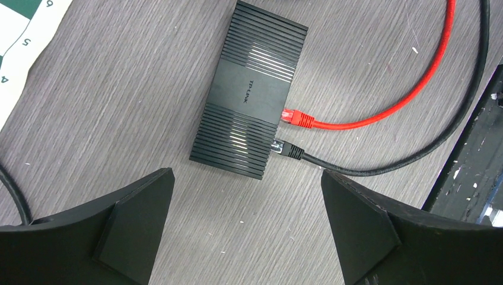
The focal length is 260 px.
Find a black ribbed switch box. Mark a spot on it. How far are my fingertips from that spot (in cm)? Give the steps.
Where the fingertips would meet: pixel (245, 174), depth ≈ 14.9 cm
Black ribbed switch box: pixel (264, 40), depth ≈ 21.6 cm
Ahead = object depth − fingertip depth = 21.6 − 14.9 = 6.7 cm
Right of the fingertips ≈ 1.5 cm
Down from the fingertips ≈ -10.5 cm
Straight-line distance = √(ahead² + right² + down²) = √(6.7² + 1.5² + (-10.5)²) = 12.5 cm
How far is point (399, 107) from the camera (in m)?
0.26
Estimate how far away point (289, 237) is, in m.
0.26
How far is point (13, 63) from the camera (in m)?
0.21
